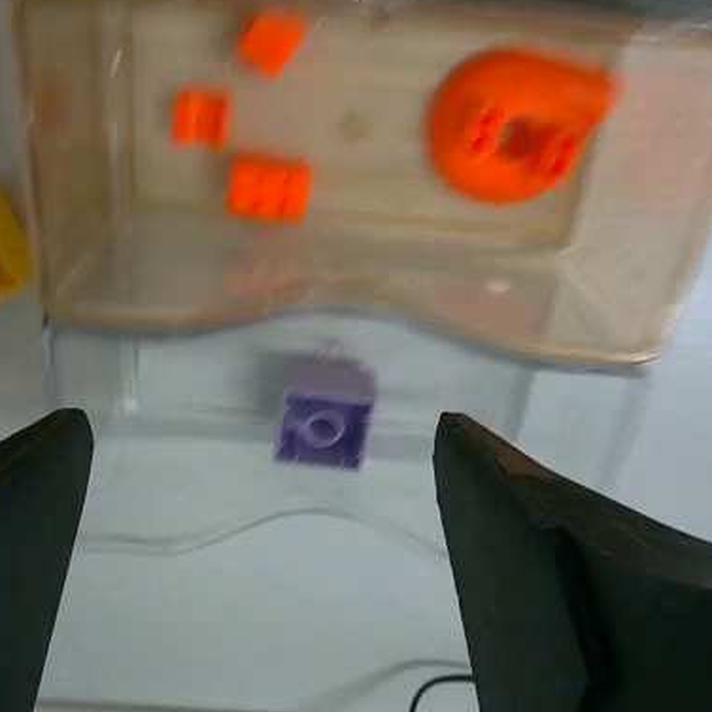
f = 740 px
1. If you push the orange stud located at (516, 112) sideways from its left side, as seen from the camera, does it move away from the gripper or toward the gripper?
away from the gripper
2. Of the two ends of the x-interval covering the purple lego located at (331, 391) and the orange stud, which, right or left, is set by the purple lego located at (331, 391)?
left
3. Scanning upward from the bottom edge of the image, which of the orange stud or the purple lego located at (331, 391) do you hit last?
the orange stud
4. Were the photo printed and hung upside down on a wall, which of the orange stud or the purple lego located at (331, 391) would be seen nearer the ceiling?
the purple lego
